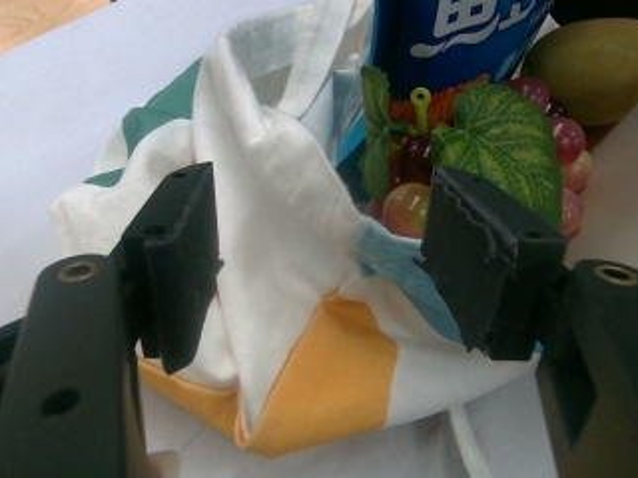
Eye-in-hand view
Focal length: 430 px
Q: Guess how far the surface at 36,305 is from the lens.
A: 6.5 centimetres
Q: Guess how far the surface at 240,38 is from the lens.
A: 23.8 centimetres
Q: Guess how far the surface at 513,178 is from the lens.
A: 14.6 centimetres
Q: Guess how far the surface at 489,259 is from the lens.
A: 8.8 centimetres
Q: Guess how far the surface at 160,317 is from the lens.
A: 8.1 centimetres
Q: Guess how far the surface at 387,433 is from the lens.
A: 21.7 centimetres
